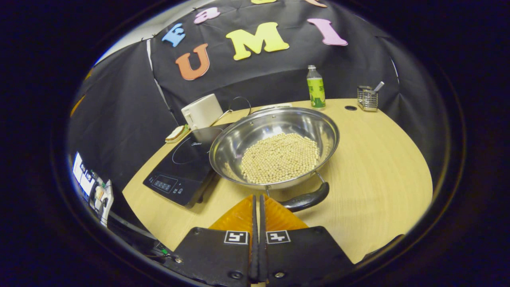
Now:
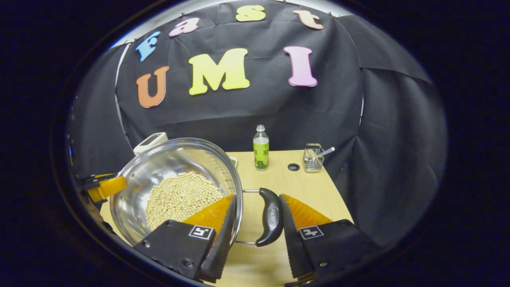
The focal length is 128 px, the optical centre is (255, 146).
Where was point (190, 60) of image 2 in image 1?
[227, 35]
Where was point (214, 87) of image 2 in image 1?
[257, 51]
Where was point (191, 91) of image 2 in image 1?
[235, 57]
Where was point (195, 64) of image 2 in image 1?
[233, 37]
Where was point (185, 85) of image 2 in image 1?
[228, 53]
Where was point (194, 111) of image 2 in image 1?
[242, 74]
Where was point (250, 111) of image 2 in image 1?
[296, 66]
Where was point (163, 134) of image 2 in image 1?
[209, 95]
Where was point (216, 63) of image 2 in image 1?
[253, 34]
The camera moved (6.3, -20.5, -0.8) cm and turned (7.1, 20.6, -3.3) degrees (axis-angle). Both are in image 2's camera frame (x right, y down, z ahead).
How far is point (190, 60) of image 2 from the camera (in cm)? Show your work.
Match in image 1: (227, 35)
Lens distortion: too large to triangulate
Depth ≈ 53.0 cm
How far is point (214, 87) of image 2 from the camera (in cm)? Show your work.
Match in image 1: (257, 51)
Lens distortion: too large to triangulate
Depth ≈ 64.0 cm
